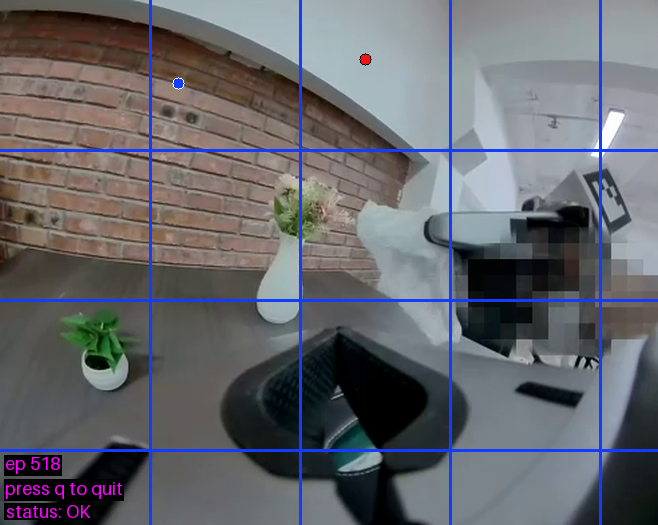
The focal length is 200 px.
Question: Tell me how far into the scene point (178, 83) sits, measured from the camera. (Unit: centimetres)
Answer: Roughly 35.2 cm

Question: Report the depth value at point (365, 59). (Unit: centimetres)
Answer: Roughly 51.3 cm

